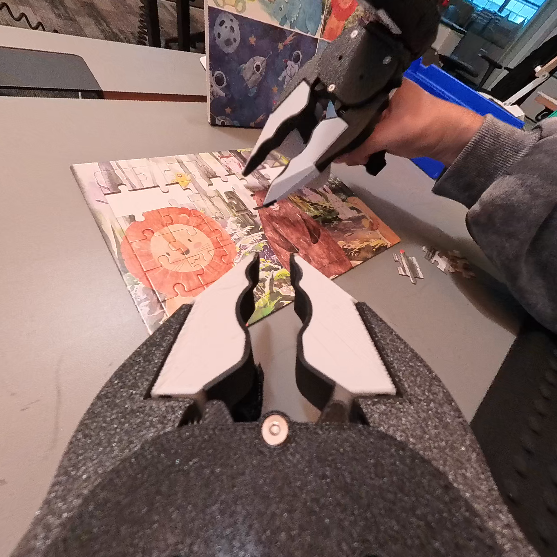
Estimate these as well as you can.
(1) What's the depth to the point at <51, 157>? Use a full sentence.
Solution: The distance between the lens and the point at <51, 157> is 21.8 cm.
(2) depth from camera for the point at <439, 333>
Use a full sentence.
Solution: The depth of the point at <439, 333> is 23.9 cm.
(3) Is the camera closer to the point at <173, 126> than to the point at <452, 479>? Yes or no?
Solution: No
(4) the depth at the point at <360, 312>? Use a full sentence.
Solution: Relative to the camera, the point at <360, 312> sits at a depth of 9.0 cm.
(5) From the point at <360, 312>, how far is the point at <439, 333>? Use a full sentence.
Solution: The distance from the point at <360, 312> to the point at <439, 333> is 20.5 cm.
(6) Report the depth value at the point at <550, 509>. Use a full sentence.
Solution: The depth of the point at <550, 509> is 15.5 cm.
